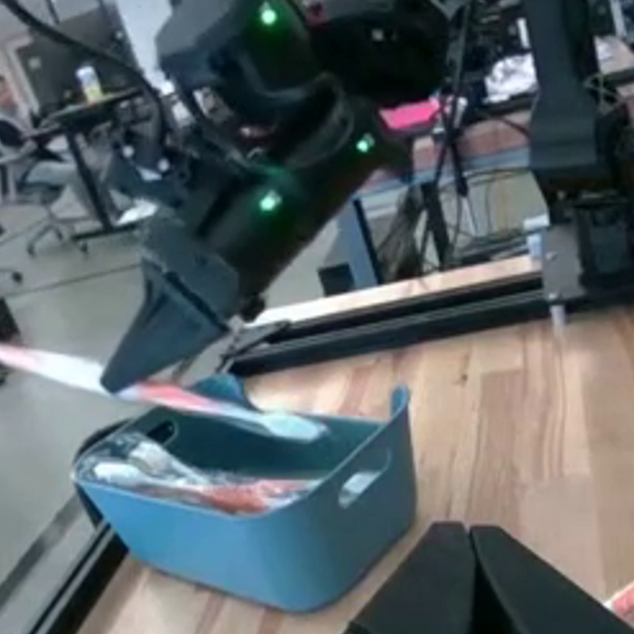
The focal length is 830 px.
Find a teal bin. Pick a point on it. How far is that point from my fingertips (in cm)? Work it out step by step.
Where the fingertips would meet: at (469, 578), depth ≈ 11.0 cm
Teal bin: at (288, 558), depth ≈ 44.3 cm
Ahead = object depth − fingertip depth = 44.3 − 11.0 = 33.3 cm
Right of the fingertips ≈ -6.5 cm
Down from the fingertips ≈ 4.8 cm
Total distance = √(ahead² + right² + down²) = √(33.3² + (-6.5)² + 4.8²) = 34.3 cm
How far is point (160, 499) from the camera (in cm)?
47.0
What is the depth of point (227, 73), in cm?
39.4
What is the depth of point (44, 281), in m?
5.334
